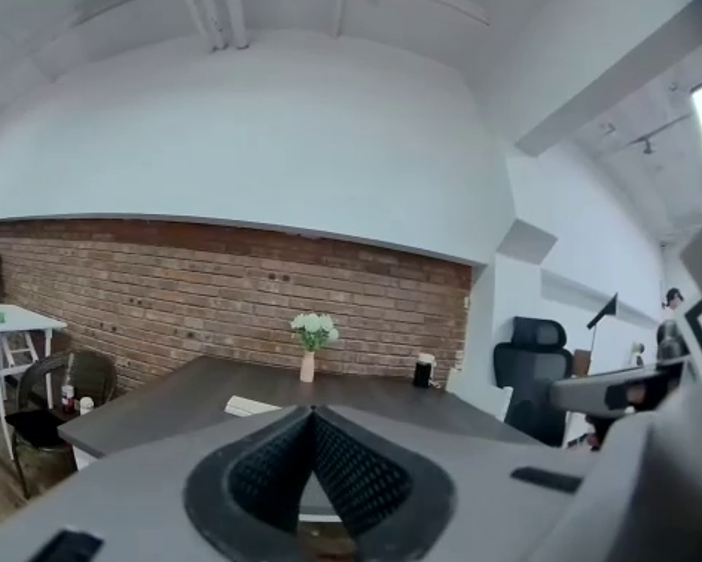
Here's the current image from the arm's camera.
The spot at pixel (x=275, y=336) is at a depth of 104 cm.
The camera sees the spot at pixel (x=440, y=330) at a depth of 124 cm.
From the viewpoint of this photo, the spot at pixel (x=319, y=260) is 113 cm away.
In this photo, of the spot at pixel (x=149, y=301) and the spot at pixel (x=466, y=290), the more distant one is the spot at pixel (x=466, y=290).
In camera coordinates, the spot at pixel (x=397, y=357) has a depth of 116 cm.
